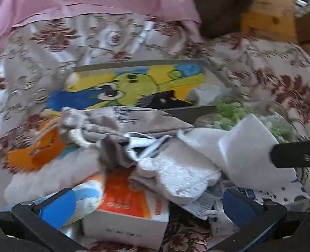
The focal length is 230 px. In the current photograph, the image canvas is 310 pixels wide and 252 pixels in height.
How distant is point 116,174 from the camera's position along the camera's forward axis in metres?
0.23

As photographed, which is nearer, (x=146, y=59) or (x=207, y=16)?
(x=146, y=59)

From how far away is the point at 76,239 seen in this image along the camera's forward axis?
0.19 m

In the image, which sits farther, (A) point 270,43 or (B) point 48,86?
(A) point 270,43

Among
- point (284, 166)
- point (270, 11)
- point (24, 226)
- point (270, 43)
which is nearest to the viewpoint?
point (24, 226)

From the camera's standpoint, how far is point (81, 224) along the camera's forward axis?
0.20 m

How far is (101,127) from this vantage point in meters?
0.23

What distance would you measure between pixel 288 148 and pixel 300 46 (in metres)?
0.56

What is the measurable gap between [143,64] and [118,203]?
45.7cm

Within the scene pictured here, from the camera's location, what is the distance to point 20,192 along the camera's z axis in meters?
0.20

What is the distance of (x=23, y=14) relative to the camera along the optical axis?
813 millimetres

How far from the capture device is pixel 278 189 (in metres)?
0.22

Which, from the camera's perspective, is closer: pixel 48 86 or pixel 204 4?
pixel 48 86

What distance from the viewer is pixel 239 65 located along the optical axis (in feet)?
1.98

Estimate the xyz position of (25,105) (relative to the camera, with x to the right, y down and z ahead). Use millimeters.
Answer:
(-302, -51, 470)

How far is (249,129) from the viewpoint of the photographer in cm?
22.4

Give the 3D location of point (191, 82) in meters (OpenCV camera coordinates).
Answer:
(0.091, -0.107, 0.547)

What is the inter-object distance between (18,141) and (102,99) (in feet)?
0.69

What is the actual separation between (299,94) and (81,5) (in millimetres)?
781

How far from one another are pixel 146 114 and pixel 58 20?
642 millimetres

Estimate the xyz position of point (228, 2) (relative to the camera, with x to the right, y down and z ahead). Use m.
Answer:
(0.276, -0.463, 0.737)

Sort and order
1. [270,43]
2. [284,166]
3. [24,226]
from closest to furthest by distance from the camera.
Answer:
1. [24,226]
2. [284,166]
3. [270,43]

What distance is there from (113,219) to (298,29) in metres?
0.68
